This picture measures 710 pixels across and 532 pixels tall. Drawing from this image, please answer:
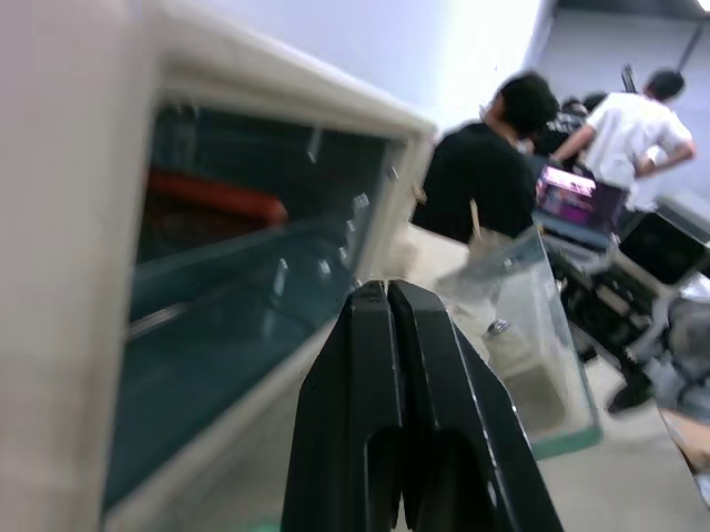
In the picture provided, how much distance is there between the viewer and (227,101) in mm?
117

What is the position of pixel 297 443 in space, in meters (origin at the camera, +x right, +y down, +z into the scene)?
(-0.008, 0.025, 0.063)

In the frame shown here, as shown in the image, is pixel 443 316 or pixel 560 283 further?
pixel 560 283

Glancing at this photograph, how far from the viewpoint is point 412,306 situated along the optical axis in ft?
0.255

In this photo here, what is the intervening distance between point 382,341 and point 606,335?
0.270 m

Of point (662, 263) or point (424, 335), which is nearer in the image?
point (424, 335)

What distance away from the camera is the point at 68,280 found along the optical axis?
3.75 inches

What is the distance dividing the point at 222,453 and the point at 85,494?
8.2 centimetres

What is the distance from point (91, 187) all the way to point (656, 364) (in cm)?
32.7

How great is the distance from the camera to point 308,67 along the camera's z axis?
0.139 metres

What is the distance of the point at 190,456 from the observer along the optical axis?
0.183 meters

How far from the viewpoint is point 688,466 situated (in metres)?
0.373

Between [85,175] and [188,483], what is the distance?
14.5 cm

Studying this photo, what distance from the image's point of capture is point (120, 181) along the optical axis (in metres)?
0.090

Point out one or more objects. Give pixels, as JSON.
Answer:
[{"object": "tray", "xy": [210, 198]}]

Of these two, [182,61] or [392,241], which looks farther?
[392,241]

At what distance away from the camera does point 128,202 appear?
9.3cm

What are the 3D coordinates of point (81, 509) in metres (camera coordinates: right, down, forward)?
(-0.077, 0.068, 0.121)
